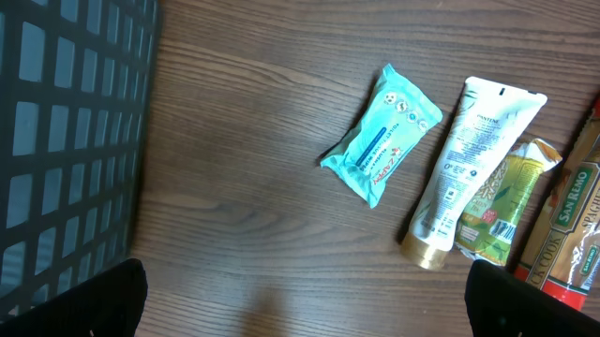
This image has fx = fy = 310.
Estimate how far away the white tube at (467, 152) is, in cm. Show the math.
Real size ≈ 21.1 cm
Edges: (403, 254), (509, 86)
Size in the image = √((509 - 403)² + (254 - 86)²) = 199 px
Depth = focal length · real size / size in the image = 310 · 21.1 / 199 = 32.9 cm
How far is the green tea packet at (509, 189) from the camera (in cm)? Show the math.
Real size ≈ 13.8 cm
Edges: (473, 258), (537, 138)
Size in the image = √((537 - 473)² + (258 - 138)²) = 136 px
Depth = focal length · real size / size in the image = 310 · 13.8 / 136 = 31.5 cm
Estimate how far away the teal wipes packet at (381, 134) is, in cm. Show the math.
Real size ≈ 12.2 cm
Edges: (346, 181), (416, 88)
Size in the image = √((416 - 346)² + (181 - 88)²) = 116 px
Depth = focal length · real size / size in the image = 310 · 12.2 / 116 = 32.6 cm
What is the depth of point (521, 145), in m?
0.316
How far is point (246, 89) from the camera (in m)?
0.333
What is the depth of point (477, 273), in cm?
8.3
